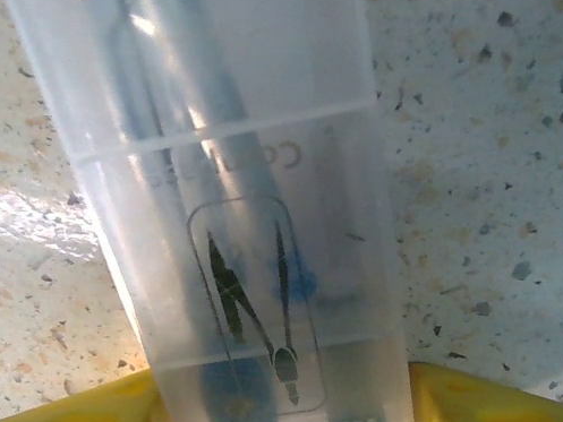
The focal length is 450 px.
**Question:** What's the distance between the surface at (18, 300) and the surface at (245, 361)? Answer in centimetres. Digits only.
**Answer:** 4.8

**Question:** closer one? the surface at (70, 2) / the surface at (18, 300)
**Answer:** surface at (70, 2)

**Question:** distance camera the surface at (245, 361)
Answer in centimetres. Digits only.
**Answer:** 7.6

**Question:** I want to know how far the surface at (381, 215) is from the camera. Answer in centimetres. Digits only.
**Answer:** 7.0

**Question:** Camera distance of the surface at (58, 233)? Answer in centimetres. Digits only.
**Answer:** 8.2

